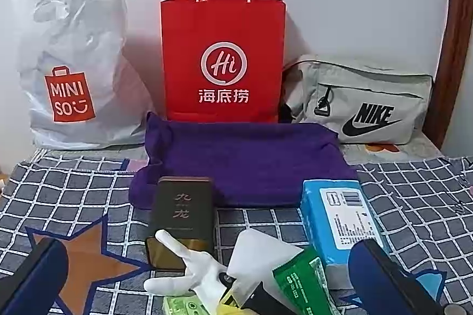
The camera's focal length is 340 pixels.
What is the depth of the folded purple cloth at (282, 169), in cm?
57.2
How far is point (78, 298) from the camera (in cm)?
34.9
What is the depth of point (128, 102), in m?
0.590
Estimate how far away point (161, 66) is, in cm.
73.2
